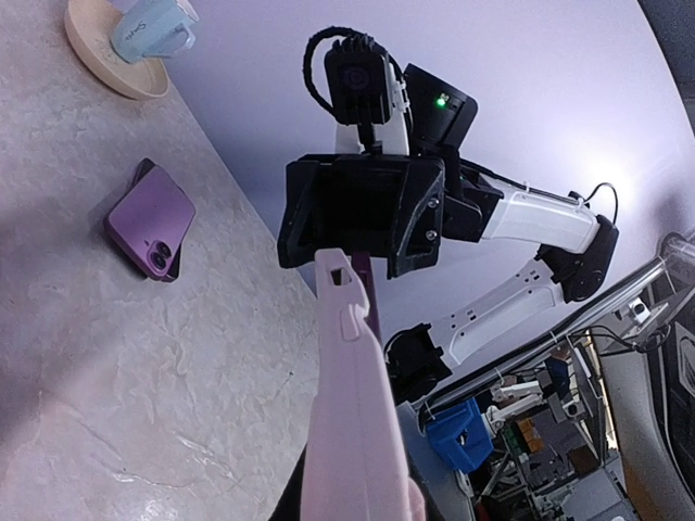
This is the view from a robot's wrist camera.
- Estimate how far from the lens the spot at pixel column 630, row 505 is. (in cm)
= 229.9
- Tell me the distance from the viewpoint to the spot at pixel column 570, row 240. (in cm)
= 40.6
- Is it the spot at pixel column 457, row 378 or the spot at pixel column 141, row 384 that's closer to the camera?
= spot at pixel column 141, row 384
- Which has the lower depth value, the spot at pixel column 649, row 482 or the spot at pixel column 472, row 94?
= spot at pixel column 472, row 94
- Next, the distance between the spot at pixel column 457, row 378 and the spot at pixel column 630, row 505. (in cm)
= 336.6
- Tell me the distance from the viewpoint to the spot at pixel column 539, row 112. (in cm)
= 63.1
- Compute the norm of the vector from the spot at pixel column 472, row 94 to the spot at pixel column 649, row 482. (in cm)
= 549.3
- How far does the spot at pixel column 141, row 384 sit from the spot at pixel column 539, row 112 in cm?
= 74.3
